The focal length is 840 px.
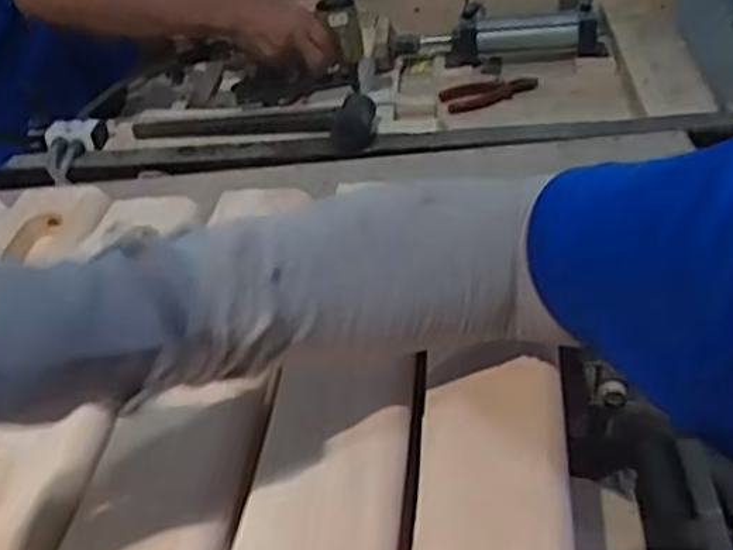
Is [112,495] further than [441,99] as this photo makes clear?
No

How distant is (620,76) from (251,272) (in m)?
1.169

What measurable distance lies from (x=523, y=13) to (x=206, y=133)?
588 millimetres

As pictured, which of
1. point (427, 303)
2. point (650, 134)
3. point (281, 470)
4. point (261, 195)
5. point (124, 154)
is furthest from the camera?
point (124, 154)

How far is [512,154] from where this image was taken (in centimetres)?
92.8

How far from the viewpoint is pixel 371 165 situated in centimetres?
92.6

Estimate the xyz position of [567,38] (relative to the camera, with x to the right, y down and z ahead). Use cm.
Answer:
(32.4, -38.1, 136.1)

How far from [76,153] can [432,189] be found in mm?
880

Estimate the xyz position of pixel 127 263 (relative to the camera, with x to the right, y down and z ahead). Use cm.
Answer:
(-7.7, -0.4, 26.7)

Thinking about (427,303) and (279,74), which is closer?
(427,303)

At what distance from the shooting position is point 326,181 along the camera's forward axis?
92.4 cm

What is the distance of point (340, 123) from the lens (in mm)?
1048

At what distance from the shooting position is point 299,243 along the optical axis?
0.309 m

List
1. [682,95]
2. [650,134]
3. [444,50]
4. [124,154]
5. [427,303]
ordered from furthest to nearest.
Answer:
[444,50] > [682,95] > [124,154] > [650,134] > [427,303]

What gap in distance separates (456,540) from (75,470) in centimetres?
17.5

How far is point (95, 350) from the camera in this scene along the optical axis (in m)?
0.243

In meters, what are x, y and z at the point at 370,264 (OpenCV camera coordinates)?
(0.001, -0.004, 0.324)

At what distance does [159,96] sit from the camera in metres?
1.454

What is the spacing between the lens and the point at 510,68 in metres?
1.340

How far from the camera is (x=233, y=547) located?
35.1 cm

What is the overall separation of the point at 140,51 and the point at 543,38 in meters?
0.638

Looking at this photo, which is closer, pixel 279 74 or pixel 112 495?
pixel 112 495

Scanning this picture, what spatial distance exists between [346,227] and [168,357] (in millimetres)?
93
